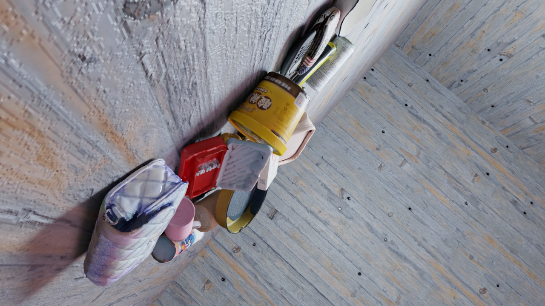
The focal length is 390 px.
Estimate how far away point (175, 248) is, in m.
1.035
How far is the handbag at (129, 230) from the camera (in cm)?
56.3
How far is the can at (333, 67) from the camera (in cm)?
99.7
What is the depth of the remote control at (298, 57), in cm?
72.1
